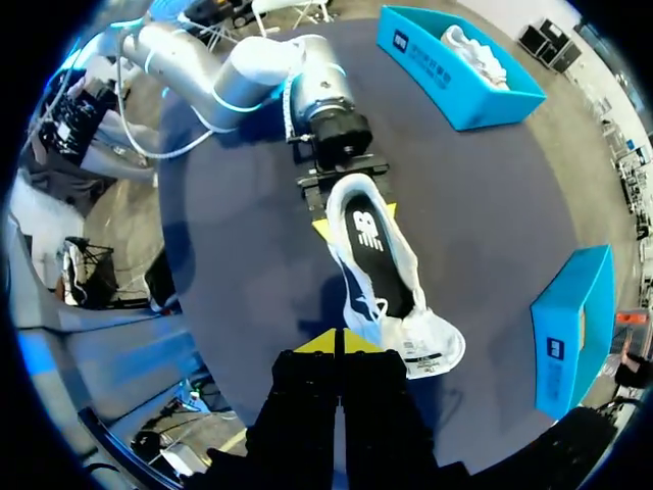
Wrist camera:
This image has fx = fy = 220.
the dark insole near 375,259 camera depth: 11.3 inches
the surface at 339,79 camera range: 10.0 inches
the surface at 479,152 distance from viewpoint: 13.8 inches
